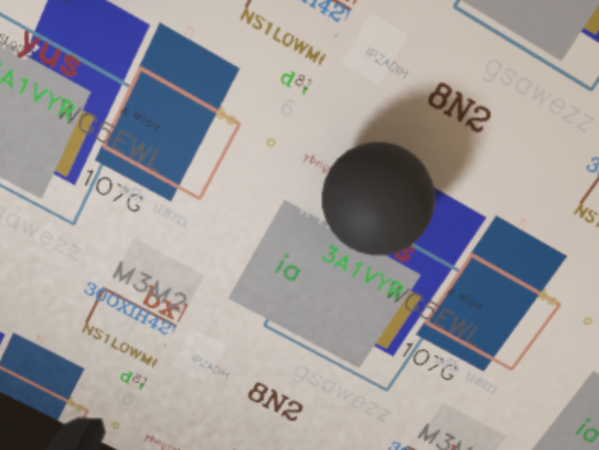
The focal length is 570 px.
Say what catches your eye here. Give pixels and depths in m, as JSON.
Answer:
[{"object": "ball", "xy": [378, 199], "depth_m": 0.224}]

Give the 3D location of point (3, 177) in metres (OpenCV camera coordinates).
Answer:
(-0.144, -0.024, 0.292)

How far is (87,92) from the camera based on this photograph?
0.896 ft

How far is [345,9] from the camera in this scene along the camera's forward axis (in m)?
0.248

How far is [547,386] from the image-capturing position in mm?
297

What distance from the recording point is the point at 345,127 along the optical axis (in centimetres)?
26.5

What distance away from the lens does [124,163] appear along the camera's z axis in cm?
28.3

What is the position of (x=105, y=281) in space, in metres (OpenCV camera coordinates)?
(-0.098, 0.028, 0.304)

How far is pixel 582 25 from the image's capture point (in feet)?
0.781

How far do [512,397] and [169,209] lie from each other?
0.201 meters

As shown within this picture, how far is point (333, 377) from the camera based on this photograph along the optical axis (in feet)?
1.011

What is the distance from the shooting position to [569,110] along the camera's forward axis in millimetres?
251
